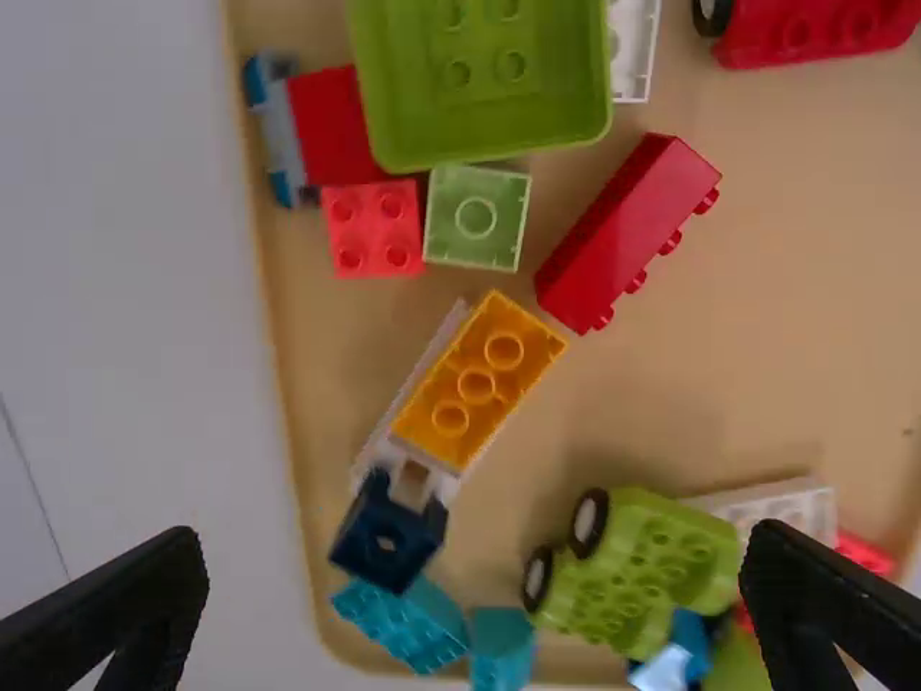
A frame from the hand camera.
Please say distance from gripper finger tip until the red wheeled block seen at 805,30. Measure in millimeters. Number only.
Answer: 171
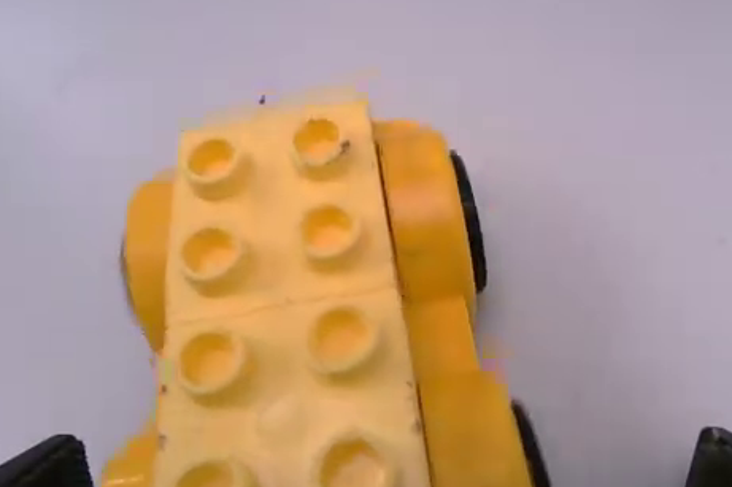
Please say distance from gripper finger tip until the car seen at 302,376. Measure in millimeters. Number only.
Answer: 28
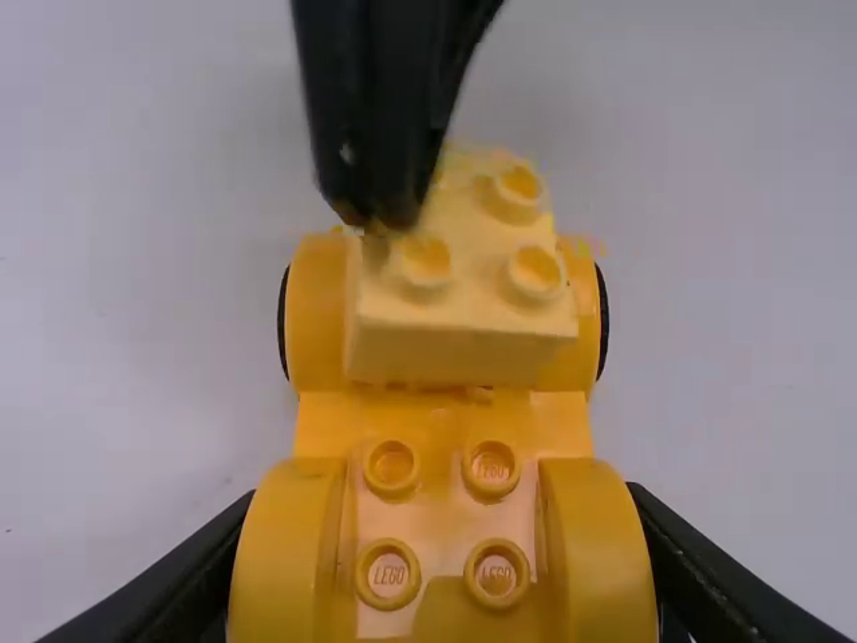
Please say distance from gripper finger tip until the orange chassis. Measure in millimeters. Number only.
Answer: 20
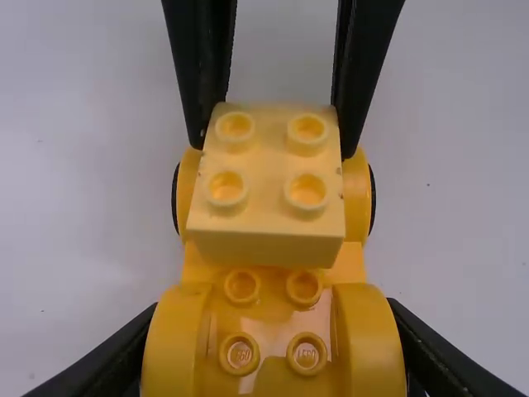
Please say distance from gripper finger tip until the pale yellow block. Measure in millimeters. Number only.
Answer: 46
